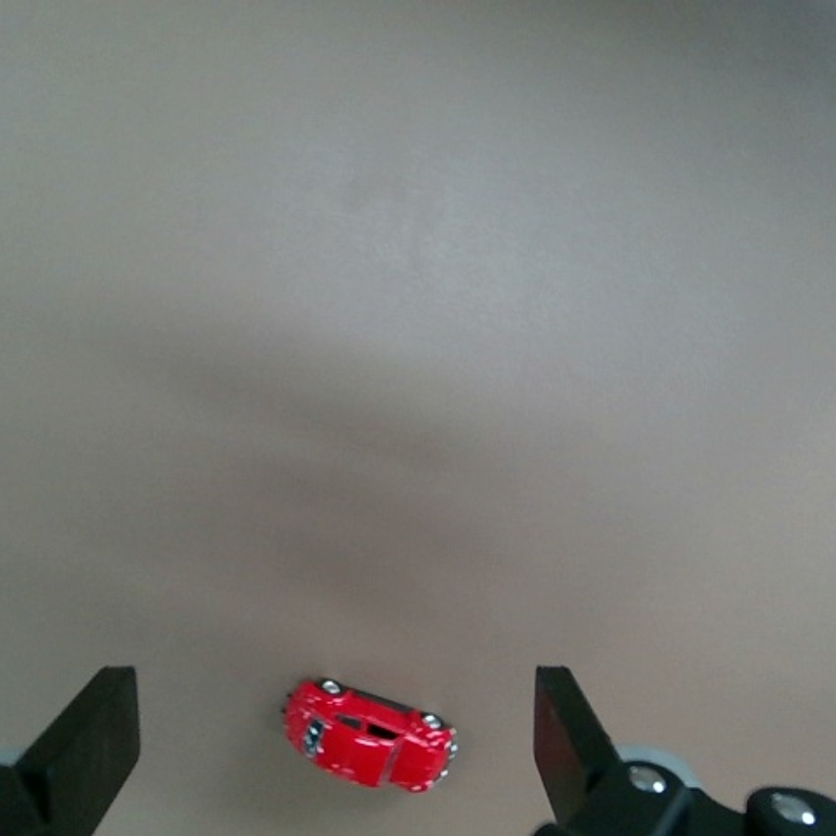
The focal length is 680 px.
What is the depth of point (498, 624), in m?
0.42
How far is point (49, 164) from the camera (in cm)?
37.8
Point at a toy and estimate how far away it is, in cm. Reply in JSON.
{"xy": [364, 739], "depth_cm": 40.0}
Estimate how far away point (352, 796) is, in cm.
44.5
